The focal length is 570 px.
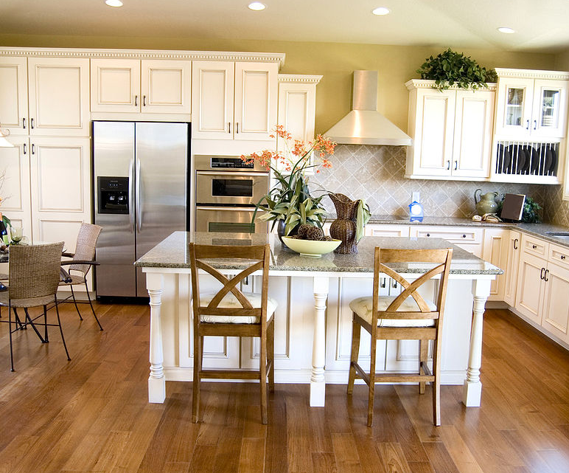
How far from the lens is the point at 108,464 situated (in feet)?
8.50

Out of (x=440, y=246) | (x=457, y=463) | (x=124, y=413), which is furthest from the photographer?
(x=440, y=246)

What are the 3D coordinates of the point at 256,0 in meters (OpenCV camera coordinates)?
(-0.23, -1.94, 4.69)

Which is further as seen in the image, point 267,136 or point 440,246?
point 267,136

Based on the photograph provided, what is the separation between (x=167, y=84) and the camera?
5347 mm

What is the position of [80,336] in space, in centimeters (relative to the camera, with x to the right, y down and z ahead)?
(-161, 79, 449)

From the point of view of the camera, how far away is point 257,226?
17.8ft

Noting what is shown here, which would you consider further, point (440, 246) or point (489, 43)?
point (489, 43)

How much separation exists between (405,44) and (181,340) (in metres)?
3.99

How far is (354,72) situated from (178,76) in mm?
1742

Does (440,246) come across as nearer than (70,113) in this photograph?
Yes

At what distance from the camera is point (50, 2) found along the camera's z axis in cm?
489

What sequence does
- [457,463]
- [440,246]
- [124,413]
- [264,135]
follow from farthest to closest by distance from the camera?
1. [264,135]
2. [440,246]
3. [124,413]
4. [457,463]

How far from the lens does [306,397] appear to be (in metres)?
3.36

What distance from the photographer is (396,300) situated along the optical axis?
2917 millimetres

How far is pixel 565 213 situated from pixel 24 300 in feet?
16.1

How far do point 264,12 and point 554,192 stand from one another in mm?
3457

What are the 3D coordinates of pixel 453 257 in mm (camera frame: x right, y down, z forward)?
(1031, 126, 3431)

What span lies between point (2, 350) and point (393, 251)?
3001mm

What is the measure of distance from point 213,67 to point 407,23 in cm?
183

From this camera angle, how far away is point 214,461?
2636 millimetres

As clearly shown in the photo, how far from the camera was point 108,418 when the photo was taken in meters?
3.06

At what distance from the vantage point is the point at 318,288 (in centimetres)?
312
